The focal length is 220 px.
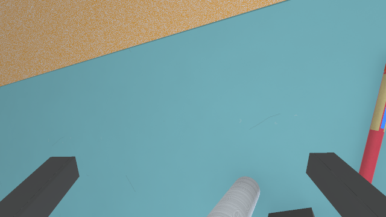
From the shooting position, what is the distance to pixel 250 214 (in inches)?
5.44

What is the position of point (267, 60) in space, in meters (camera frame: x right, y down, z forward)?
(0.061, -0.039, 0.178)

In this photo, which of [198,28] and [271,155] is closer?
[271,155]

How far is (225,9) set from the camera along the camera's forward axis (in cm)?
112.9

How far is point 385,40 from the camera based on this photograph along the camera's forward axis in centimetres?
14.7

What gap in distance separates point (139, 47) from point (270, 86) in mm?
139

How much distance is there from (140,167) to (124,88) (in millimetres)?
87

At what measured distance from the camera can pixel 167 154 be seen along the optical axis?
21.6 cm

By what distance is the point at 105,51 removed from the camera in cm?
147.0

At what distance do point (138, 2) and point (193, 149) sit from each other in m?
1.39

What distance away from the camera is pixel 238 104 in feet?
0.61

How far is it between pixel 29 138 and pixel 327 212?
0.36 metres

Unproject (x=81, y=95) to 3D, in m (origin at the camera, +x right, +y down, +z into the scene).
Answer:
(-0.137, -0.016, 0.267)

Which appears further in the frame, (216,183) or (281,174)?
(216,183)

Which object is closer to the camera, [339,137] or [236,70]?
[339,137]

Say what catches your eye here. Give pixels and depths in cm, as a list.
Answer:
- cylinder [238,199]: 13.7 cm
- pen [375,134]: 14.3 cm

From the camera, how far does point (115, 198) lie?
0.24 m

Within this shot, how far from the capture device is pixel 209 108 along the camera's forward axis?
0.651 feet
